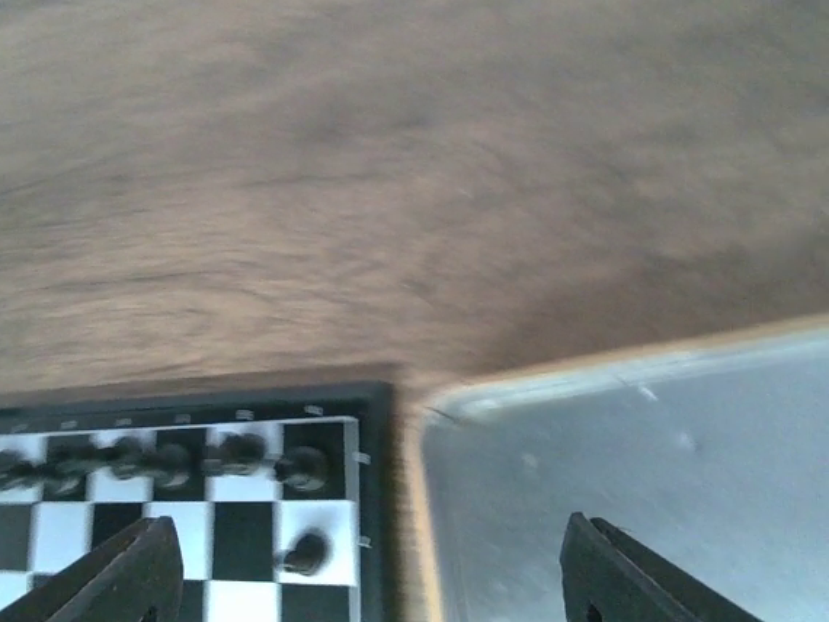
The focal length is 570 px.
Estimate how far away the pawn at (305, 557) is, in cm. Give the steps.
Real size ~ 1.9 cm
Edge pixels: (288, 572), (327, 539)
Size in pixels = sqrt((327 - 288)**2 + (572 - 539)**2) = 51 px
Depth = focal length * real size / size in pixels = 570 * 1.9 / 51 = 21.2 cm
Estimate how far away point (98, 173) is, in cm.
32.3
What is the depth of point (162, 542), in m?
0.090
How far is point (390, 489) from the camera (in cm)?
22.6
